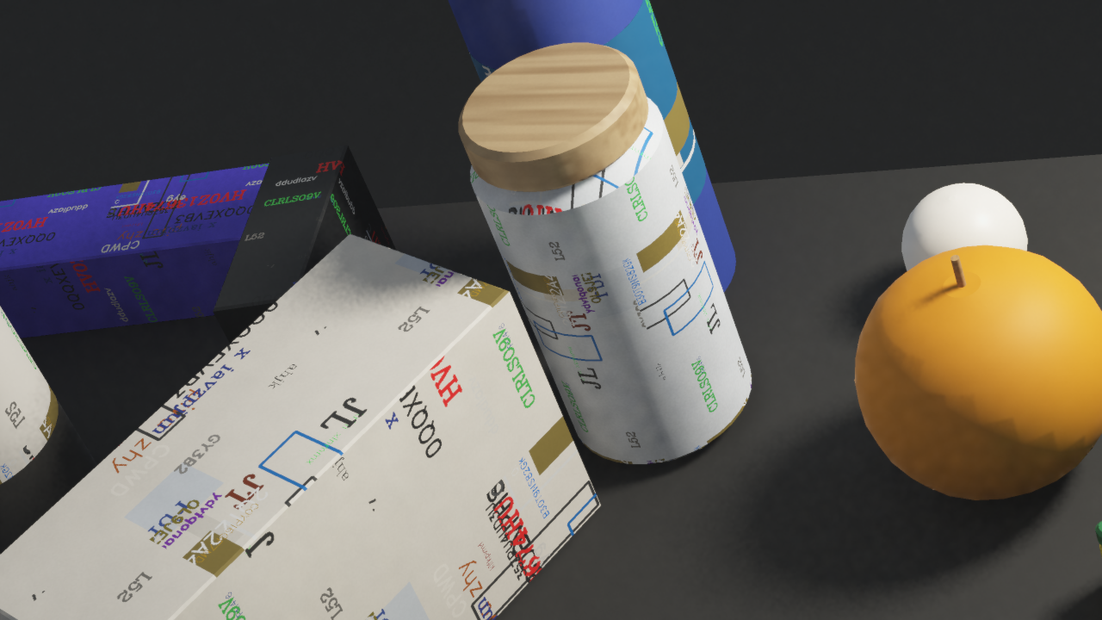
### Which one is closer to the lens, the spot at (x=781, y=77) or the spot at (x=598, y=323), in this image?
The spot at (x=598, y=323)

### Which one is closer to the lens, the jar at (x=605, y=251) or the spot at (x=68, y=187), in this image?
The jar at (x=605, y=251)

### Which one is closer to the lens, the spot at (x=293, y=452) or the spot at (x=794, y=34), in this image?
The spot at (x=293, y=452)

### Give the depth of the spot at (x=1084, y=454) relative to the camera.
658 mm

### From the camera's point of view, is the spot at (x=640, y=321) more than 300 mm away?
Yes

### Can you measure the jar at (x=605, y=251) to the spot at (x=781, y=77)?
1401 mm

